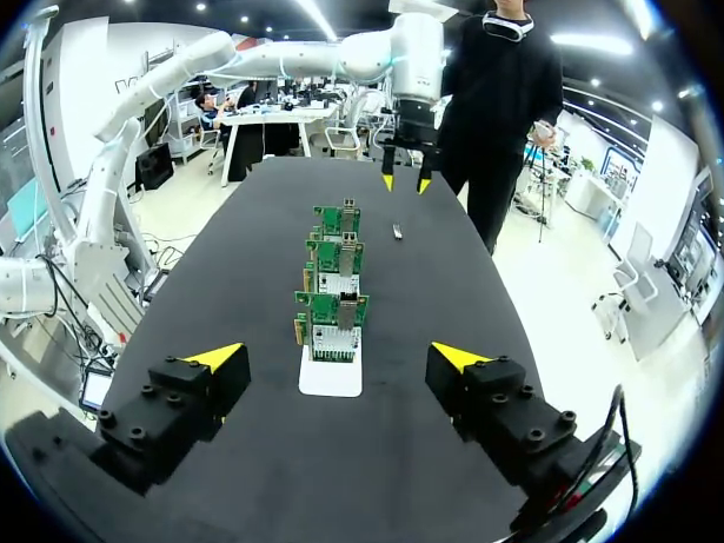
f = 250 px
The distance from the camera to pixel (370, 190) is 690 millimetres.
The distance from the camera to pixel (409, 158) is 2543 millimetres.
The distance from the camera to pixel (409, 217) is 602 millimetres.
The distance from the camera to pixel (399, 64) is 327 millimetres.
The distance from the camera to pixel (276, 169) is 763 millimetres.
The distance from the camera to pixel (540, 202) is 2870 millimetres.
